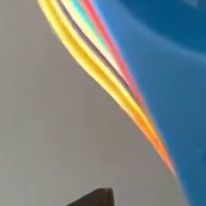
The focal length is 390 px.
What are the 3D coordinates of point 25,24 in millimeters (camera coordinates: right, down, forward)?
(-21, -23, 124)

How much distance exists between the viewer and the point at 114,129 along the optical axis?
123 millimetres

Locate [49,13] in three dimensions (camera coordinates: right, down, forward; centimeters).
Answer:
(-1.4, -2.5, 12.2)

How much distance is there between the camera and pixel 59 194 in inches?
5.15

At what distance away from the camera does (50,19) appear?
12.2cm

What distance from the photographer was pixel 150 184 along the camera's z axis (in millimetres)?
123

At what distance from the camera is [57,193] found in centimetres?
13.1

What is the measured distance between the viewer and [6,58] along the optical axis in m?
0.127

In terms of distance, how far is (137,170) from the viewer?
123 millimetres

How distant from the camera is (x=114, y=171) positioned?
0.125 metres

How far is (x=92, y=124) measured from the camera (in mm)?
124

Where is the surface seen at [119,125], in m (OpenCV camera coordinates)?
(0.005, 0.007, 0.122)
